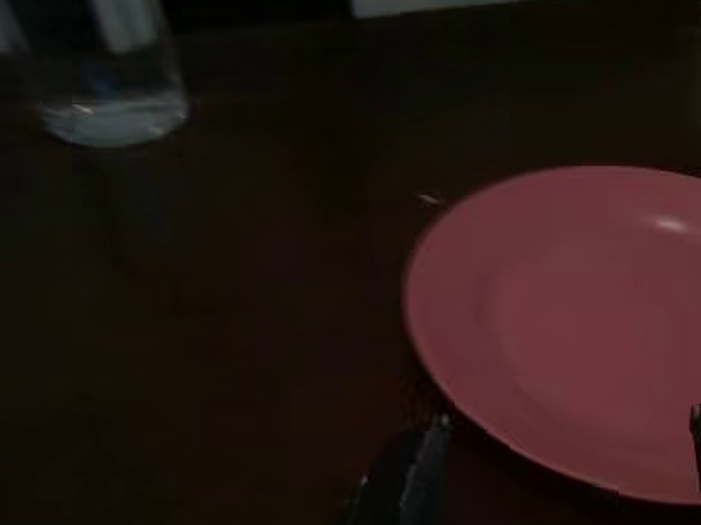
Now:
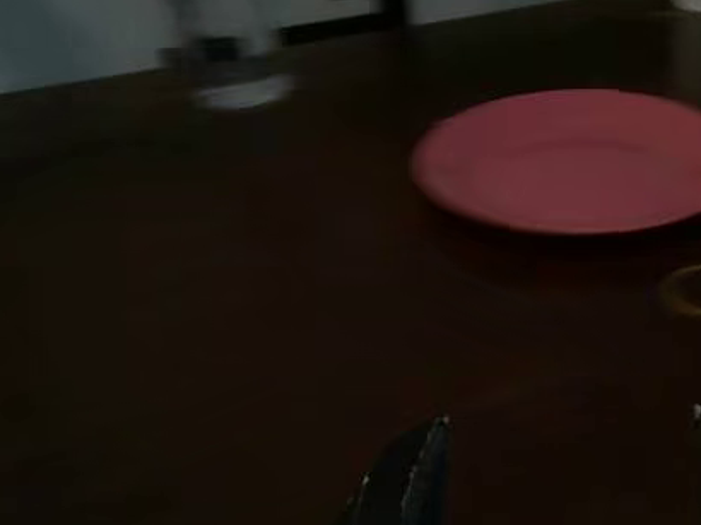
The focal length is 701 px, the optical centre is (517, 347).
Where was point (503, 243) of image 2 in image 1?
[540, 470]
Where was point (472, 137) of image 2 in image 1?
[472, 239]
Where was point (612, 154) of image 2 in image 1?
[679, 281]
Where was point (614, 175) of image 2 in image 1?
[689, 324]
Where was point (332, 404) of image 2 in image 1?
out of view
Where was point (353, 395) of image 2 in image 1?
out of view
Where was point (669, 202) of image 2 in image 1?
out of view
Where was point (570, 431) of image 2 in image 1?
out of view
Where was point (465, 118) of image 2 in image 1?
[461, 205]
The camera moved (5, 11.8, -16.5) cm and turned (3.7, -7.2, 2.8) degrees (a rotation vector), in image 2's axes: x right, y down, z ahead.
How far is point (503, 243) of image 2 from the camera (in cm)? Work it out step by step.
Match in image 1: (540, 470)
Lens distortion: small
Corrected for the turn = (540, 470) rotated by (-3.7, 7.2, -2.8) degrees = (637, 516)
Parallax in y = 516 - 243 = 273 px
Pixels from centre = 516 - 347 = 169 px
Depth = (focal length * move down - pixels from centre * move ahead) / parallax = (701 * 11.8 - 169 * (-16.5)) / 273 = (8271.8 - (-2788.5)) / 273 = 11060.3 / 273 = 40.5 cm
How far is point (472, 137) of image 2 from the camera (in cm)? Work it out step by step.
Match in image 1: (472, 239)
Lens distortion: small
Corrected for the turn = (472, 239) rotated by (-3.7, 7.2, -2.8) degrees = (556, 285)
Parallax in y = 285 - 137 = 148 px
Pixels from centre = 285 - 347 = -62 px
Depth = (focal length * move down - pixels from centre * move ahead) / parallax = (701 * 11.8 - (-62) * (-16.5)) / 148 = (8271.8 - 1023) / 148 = 7248.8 / 148 = 49.0 cm
